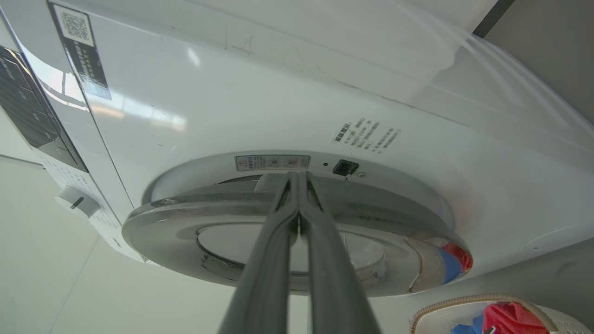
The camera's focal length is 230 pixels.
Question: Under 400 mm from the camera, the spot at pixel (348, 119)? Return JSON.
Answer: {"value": true}

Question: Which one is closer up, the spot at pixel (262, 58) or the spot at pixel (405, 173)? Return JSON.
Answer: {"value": "spot at pixel (262, 58)"}

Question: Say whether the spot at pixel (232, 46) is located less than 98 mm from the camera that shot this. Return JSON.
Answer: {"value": false}

